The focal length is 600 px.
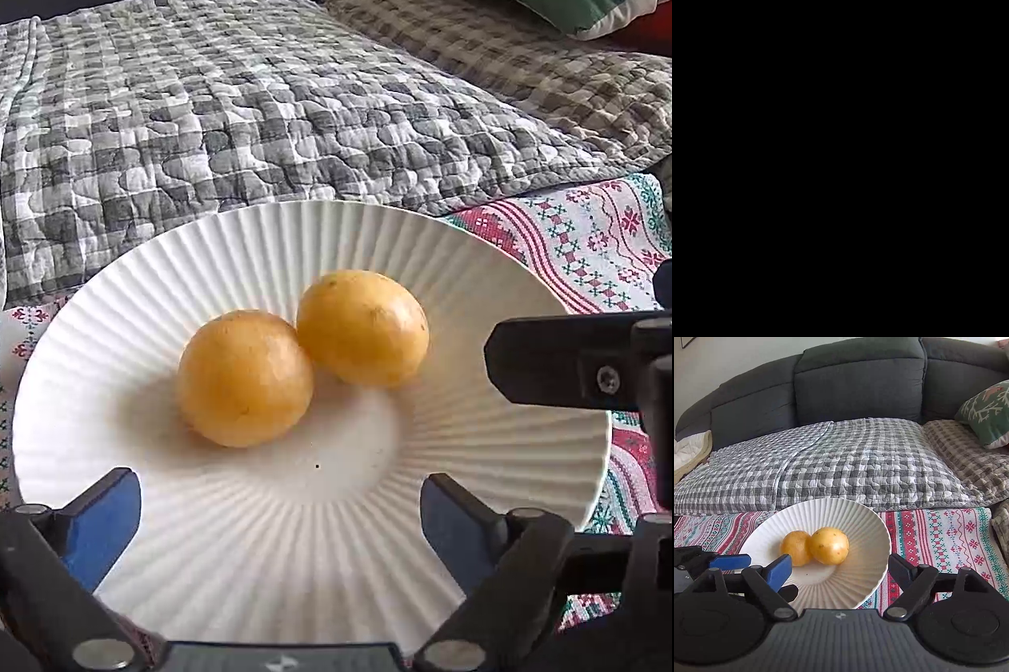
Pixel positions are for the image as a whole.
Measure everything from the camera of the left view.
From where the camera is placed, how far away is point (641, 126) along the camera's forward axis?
1.200ft

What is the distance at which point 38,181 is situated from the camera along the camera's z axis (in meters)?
0.284

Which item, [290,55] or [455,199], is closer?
[455,199]

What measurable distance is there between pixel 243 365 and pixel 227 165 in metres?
0.153

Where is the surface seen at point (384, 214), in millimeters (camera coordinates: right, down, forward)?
(24, -57, 278)

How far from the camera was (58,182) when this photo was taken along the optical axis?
11.25 inches

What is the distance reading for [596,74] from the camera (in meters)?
0.407

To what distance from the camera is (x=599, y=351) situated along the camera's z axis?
0.098 metres

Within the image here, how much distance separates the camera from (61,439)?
190mm

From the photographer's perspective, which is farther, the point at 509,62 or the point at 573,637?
the point at 509,62

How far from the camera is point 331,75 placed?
0.374 metres

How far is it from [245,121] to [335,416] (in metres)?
0.185

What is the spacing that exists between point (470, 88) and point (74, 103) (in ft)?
0.892

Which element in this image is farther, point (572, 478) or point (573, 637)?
point (572, 478)

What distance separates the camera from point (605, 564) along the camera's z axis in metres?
0.085

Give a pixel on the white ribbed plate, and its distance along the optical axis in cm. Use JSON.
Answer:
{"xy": [459, 245], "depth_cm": 26.4}

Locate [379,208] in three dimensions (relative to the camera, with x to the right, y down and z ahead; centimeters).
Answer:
(2.1, -6.0, 27.9)

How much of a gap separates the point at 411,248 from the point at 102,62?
34.4cm
